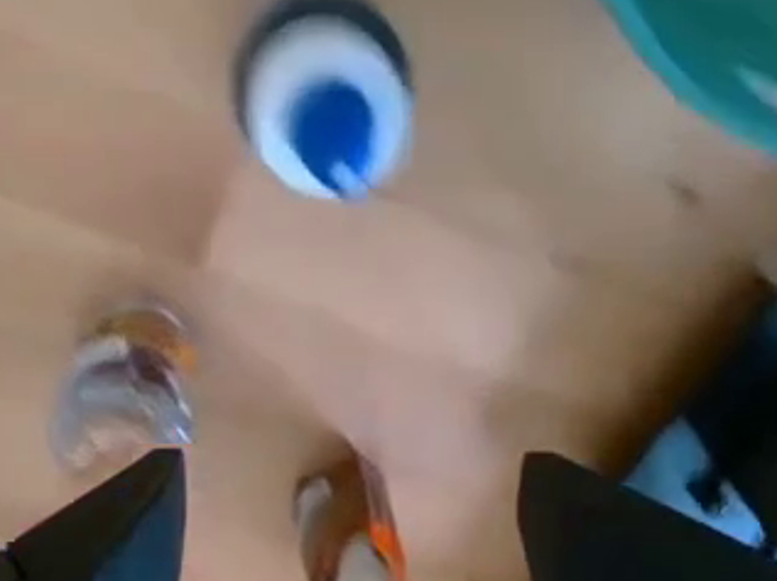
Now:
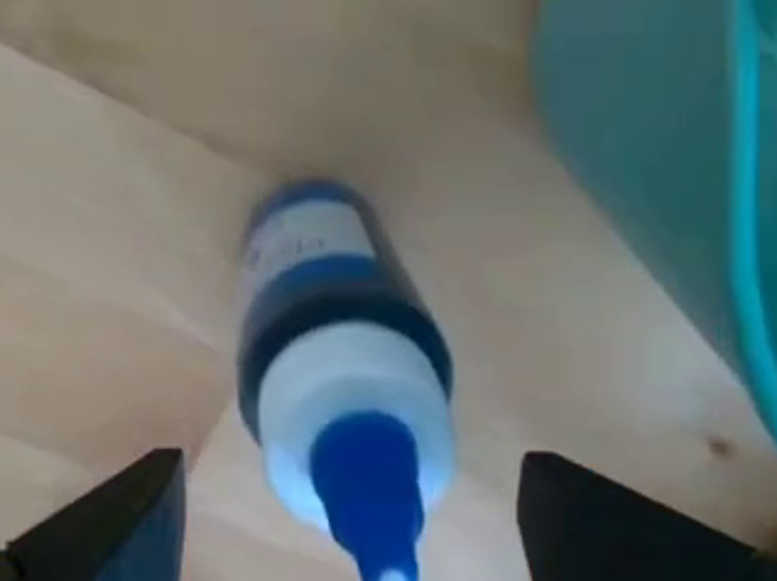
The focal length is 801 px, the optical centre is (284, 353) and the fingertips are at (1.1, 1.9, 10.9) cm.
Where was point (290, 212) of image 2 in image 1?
out of view
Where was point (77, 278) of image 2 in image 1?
[96, 58]
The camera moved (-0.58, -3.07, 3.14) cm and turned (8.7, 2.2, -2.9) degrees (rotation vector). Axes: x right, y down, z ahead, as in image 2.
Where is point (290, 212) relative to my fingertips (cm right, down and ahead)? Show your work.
Match in image 1: out of view, so can't triangulate
Depth ~ 16.5 cm
Right of the camera = (x - centre x) * depth / focal length = (290 - 284) * 16.5 / 801 = 0.1 cm
Down from the camera = (y - centre y) * depth / focal length = (212 - 353) * 16.5 / 801 = -2.9 cm
From the fingertips = (right, down, depth) - fingertips = (0.1, -2.9, 16.5) - (1.1, 1.9, 10.9) = (-1.0, -4.8, 5.6) cm
Between the fingers? no
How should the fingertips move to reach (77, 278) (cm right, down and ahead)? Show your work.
Match in image 1: (96, 58)
Lens distortion: small
Corrected for the turn = (96, 58) rotated by (-8.7, -2.2, 2.9) degrees = (84, 178)
Shift in y = 178 - 278 = -100 px
Pixels from centre = 178 - 353 = -175 px
Depth = (focal length * move down - pixels from centre * move ahead) / shift = (801 * (-3.07) - (-175) * 3.14) / (-100) = (-2459.07 - (-549.5)) / (-100) = -1909.57 / (-100) = 19.1 cm
Right of the camera = (x - centre x) * depth / focal length = (77 - 284) * 19.1 / 801 = -4.9 cm
Down from the camera = (y - centre y) * depth / focal length = (278 - 353) * 19.1 / 801 = -1.8 cm
From the fingertips = (right, down, depth) - fingertips = (-4.9, -1.8, 19.1) - (1.1, 1.9, 10.9) = (-6.0, -3.7, 8.2) cm
Between the fingers? no
